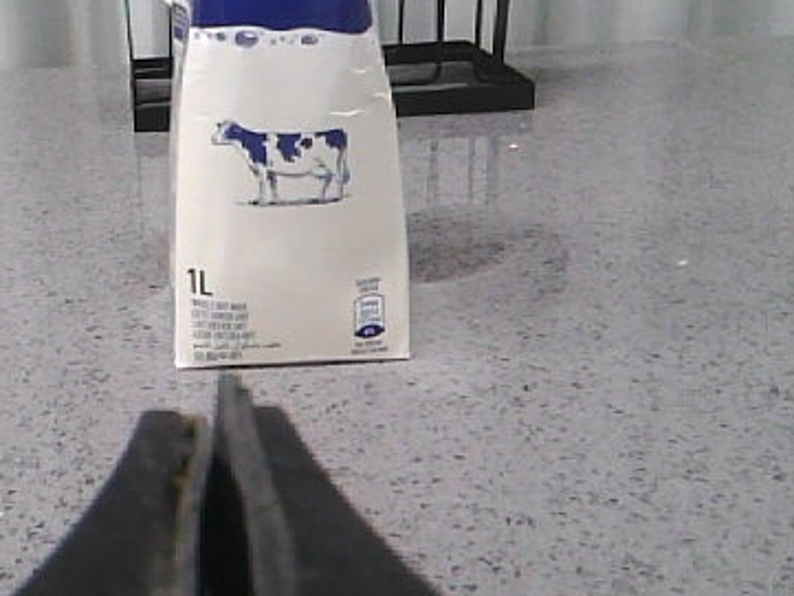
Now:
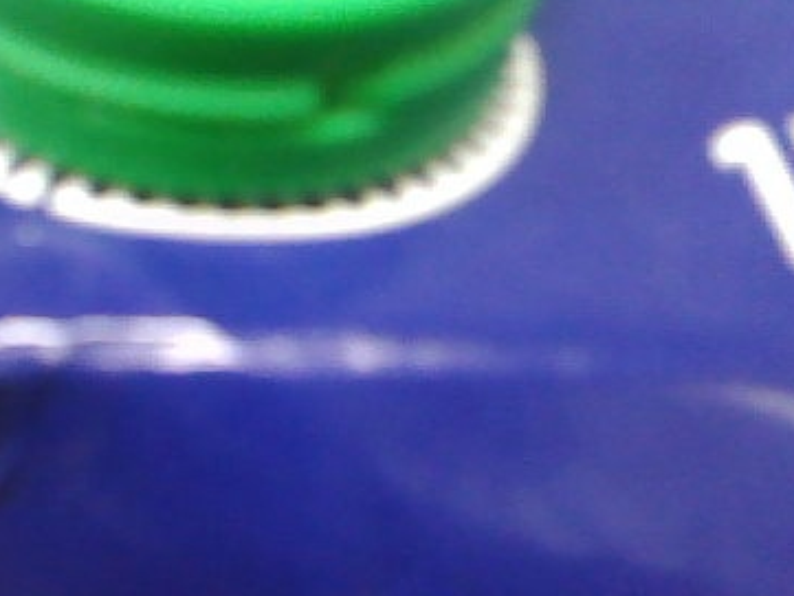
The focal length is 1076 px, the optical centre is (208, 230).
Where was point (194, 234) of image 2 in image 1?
out of view
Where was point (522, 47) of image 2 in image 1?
out of view
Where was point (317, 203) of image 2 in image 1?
out of view
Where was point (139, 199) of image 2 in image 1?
out of view
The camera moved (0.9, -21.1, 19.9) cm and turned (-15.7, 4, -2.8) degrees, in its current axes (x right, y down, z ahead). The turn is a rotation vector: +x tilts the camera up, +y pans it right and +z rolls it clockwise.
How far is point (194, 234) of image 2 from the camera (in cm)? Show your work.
In image 1: out of view, so can't triangulate
Depth by eye ≈ 5.4 cm
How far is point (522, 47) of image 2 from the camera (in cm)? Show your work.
In image 1: out of view, so can't triangulate
Depth by eye ≈ 6.3 cm
